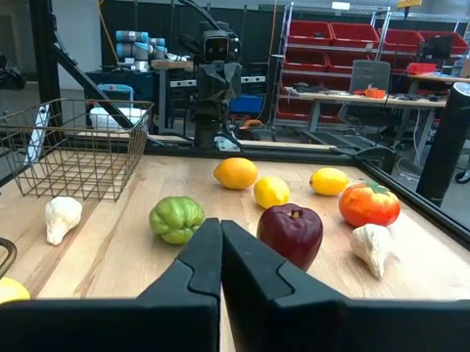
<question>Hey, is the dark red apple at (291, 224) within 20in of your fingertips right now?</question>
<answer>yes</answer>
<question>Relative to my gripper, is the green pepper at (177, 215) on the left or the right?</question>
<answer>left</answer>
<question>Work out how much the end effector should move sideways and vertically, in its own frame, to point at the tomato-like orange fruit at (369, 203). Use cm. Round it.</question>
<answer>right 24cm; down 14cm</answer>
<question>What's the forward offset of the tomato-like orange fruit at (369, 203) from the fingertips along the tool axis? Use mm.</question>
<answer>314mm</answer>
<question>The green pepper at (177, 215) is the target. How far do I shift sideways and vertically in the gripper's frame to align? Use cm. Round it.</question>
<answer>left 3cm; down 12cm</answer>
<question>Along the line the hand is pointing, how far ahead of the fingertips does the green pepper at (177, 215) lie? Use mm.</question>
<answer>251mm</answer>
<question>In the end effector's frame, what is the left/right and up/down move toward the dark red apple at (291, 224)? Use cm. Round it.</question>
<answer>right 9cm; down 11cm</answer>
